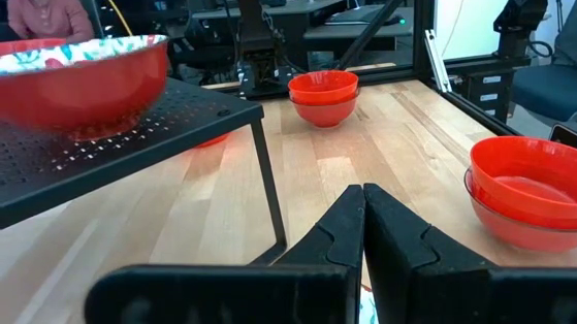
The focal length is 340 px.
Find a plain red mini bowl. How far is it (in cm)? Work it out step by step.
Location: (326, 116)
Edge pixels: (300, 115), (353, 109)
Span in pixels = √((353 - 300)² + (115 - 109)²) = 53 px
Actual span ≈ 8.9 cm
Depth = focal length × actual span / span in pixels = 340 × 8.9 / 53 = 57.1 cm
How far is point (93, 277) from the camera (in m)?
0.314
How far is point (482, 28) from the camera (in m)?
3.217
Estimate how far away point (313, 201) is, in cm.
39.4
